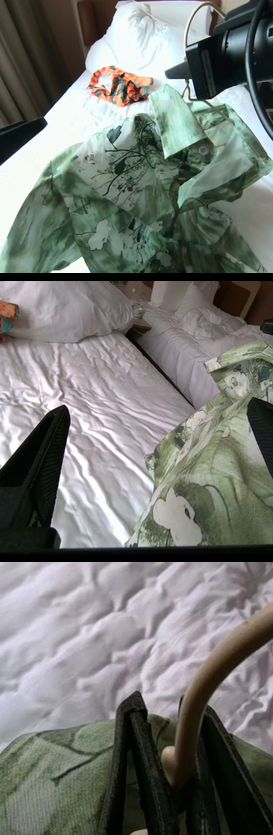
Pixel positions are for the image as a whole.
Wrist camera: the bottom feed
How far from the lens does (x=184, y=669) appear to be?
0.617 metres

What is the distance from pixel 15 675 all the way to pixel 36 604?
121mm

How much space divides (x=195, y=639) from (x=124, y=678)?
4.63 inches

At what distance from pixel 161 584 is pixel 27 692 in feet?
0.863

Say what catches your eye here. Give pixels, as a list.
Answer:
- hanger (245, 627)

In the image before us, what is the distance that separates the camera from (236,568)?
71.3 cm

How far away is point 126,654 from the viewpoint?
24.84 inches

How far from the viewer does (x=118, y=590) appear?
683mm

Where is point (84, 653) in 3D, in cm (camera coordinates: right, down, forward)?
(-7.1, -6.0, 62.6)

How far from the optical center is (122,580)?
69.2cm

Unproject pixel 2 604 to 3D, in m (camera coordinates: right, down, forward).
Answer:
(-0.193, -0.134, 0.658)

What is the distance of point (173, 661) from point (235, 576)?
18.6 centimetres

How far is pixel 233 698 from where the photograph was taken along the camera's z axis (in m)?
0.596

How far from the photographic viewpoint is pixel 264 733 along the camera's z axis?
0.579 metres

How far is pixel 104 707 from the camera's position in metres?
0.588
